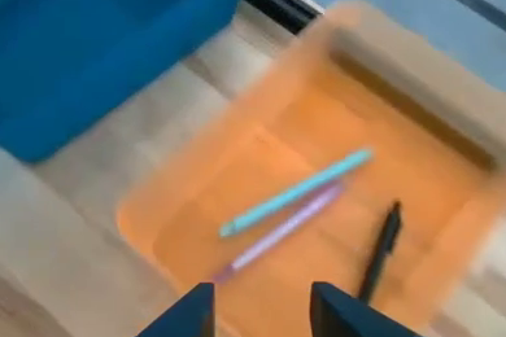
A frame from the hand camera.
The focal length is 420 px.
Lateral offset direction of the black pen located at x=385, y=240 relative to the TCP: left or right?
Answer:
I'd say right.
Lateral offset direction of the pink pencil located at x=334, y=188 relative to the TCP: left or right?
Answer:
I'd say right.
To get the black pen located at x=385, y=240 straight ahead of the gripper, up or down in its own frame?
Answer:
To aim directly at the black pen located at x=385, y=240, the end effector must shift, in its own frame, down.
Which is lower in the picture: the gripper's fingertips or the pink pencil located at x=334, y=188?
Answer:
In the picture, the gripper's fingertips appear lower than the pink pencil located at x=334, y=188.
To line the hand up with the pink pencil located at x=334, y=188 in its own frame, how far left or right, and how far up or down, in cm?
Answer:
You'd move 7.3 centimetres to the right and 3.4 centimetres down.
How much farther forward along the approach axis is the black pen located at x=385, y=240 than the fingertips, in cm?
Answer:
The black pen located at x=385, y=240: 20.2 centimetres.
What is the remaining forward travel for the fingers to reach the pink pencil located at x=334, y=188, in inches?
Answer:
Approx. 9.2 inches.
